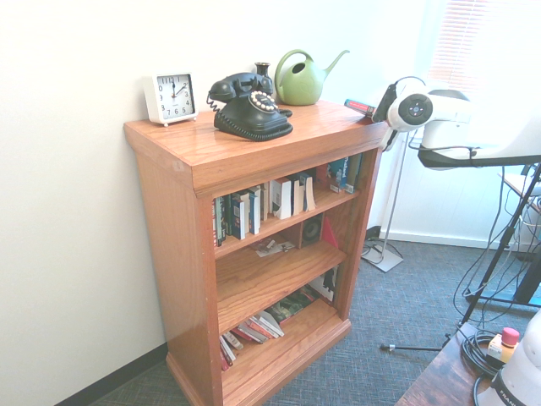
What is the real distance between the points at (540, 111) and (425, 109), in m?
0.200
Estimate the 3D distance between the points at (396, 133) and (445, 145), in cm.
17.2
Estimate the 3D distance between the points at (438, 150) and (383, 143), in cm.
18.1
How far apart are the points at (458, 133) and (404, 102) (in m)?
0.143
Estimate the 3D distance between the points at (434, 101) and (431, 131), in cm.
7.5
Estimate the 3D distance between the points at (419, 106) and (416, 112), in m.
0.014
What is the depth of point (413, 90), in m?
0.863
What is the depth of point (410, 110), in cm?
73.9
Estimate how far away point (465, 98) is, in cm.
74.5
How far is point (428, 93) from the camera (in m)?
0.772
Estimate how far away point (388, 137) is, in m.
0.921
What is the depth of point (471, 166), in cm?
72.8
